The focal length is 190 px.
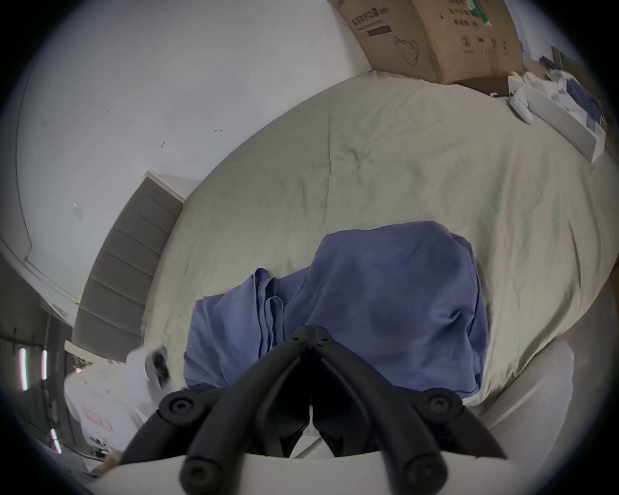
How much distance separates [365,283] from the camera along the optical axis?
0.556 feet

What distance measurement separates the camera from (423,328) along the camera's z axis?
12.5cm

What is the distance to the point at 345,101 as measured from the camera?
50.3 centimetres

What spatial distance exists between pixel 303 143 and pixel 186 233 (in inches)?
23.14

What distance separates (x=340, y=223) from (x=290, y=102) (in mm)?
944

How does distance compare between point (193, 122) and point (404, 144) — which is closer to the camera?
point (404, 144)

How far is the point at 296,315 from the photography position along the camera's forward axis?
0.22 metres

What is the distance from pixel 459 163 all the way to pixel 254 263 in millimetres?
366

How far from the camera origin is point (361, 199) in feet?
0.85

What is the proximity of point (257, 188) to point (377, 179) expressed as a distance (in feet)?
1.04

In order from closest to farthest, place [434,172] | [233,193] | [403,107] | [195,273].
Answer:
[434,172] < [403,107] < [195,273] < [233,193]

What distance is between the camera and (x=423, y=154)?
0.24 metres

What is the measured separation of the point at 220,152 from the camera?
98.4cm

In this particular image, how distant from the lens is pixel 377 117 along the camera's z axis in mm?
354

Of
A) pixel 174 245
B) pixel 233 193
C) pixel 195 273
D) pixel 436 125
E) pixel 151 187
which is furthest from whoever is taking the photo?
pixel 151 187

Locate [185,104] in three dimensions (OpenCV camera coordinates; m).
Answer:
(-0.692, -0.803, 0.689)

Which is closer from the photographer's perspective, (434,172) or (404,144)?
(434,172)

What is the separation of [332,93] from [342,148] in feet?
1.84

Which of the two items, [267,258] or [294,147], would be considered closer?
[267,258]

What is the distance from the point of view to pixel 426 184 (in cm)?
21.2

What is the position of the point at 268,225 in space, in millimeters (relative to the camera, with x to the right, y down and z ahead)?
(-77, -43, 348)

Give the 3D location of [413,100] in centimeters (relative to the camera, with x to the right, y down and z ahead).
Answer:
(26.0, -36.6, 32.5)

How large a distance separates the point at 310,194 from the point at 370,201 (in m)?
0.12
